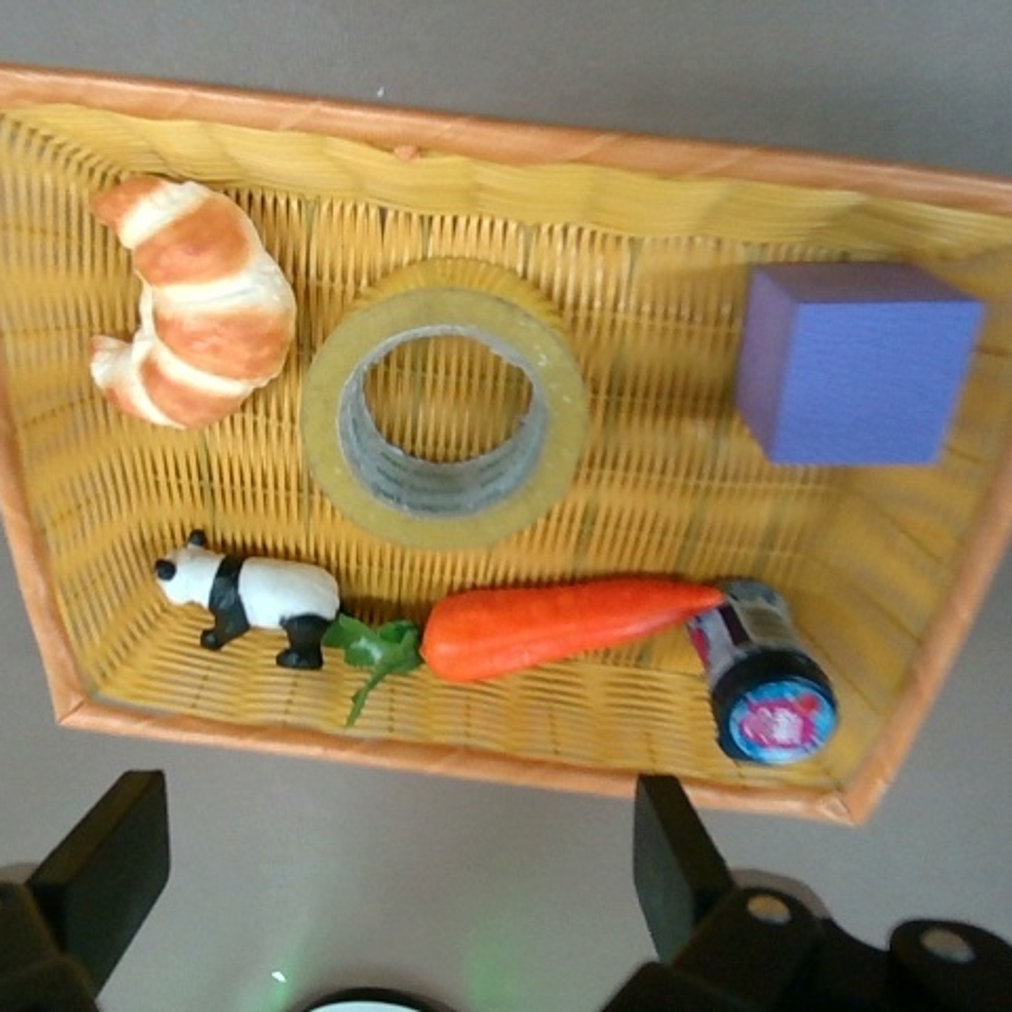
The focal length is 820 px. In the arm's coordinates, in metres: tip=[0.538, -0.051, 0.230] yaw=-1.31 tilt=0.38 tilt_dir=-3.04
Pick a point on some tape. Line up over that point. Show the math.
Tape: at (424, 504)
Where the gripper would land: (459, 423)
Gap right in the picture ~ -0.013 m
Gap up in the picture ~ -0.021 m
Picture right, in the arm's axes = (cos(yaw), sin(yaw)) = (cos(-1.31), sin(-1.31)) = (0.258, -0.966)
Picture up, in the arm's axes = (-sin(yaw), cos(yaw)) = (0.966, 0.258)
Move = gap right * picture right + gap up * picture up = -0.013 * (0.258, -0.966) + (-0.021) * (0.966, 0.258) = (-0.024, 0.007) m
New position = tip + move = (0.538, -0.051) + (-0.024, 0.007) = (0.514, -0.044) m
Length of the move = sqrt((-0.024)**2 + 0.007**2) = 0.025 m
Already lined up (within 0.02 m)? 0.025 >= 0.02, so no
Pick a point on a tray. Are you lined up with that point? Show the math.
Tray: at (639, 232)
Where the gripper would land: (459, 423)
Gap right in the picture ~ 0.072 m
Gap up in the picture ~ 0.083 m
Picture right, in the arm's axes = (cos(yaw), sin(yaw)) = (cos(-1.31), sin(-1.31)) = (0.258, -0.966)
Picture up, in the arm's axes = (-sin(yaw), cos(yaw)) = (0.966, 0.258)
Move = gap right * picture right + gap up * picture up = 0.072 * (0.258, -0.966) + 0.083 * (0.966, 0.258) = (0.099, -0.048) m
New position = tip + move = (0.538, -0.051) + (0.099, -0.048) = (0.637, -0.099) m
Length of the move = sqrt(0.099**2 + (-0.048)**2) = 0.110 m
Lined up (within 0.02 m)? 0.110 >= 0.02, so no
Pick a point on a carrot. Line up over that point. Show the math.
Carrot: at (483, 633)
Where the gripper would land: (459, 423)
Gap right in the picture ~ 0.012 m
Gap up in the picture ~ -0.094 m
Picture right, in the arm's axes = (cos(yaw), sin(yaw)) = (cos(-1.31), sin(-1.31)) = (0.258, -0.966)
Picture up, in the arm's axes = (-sin(yaw), cos(yaw)) = (0.966, 0.258)
Move = gap right * picture right + gap up * picture up = 0.012 * (0.258, -0.966) + (-0.094) * (0.966, 0.258) = (-0.088, -0.036) m
New position = tip + move = (0.538, -0.051) + (-0.088, -0.036) = (0.450, -0.087) m
Length of the move = sqrt((-0.088)**2 + (-0.036)**2) = 0.095 m
Already lined up (within 0.02 m)? 0.095 >= 0.02, so no
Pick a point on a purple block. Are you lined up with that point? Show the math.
Purple block: at (854, 353)
Where the gripper would land: (459, 423)
Gap right in the picture ~ 0.139 m
Gap up in the picture ~ 0.052 m
Picture right, in the arm's axes = (cos(yaw), sin(yaw)) = (cos(-1.31), sin(-1.31)) = (0.258, -0.966)
Picture up, in the arm's axes = (-sin(yaw), cos(yaw)) = (0.966, 0.258)
Move = gap right * picture right + gap up * picture up = 0.139 * (0.258, -0.966) + 0.052 * (0.966, 0.258) = (0.086, -0.121) m
New position = tip + move = (0.538, -0.051) + (0.086, -0.121) = (0.624, -0.172) m
Length of the move = sqrt(0.086**2 + (-0.121)**2) = 0.148 m
Lined up (within 0.02 m)? 0.148 >= 0.02, so no
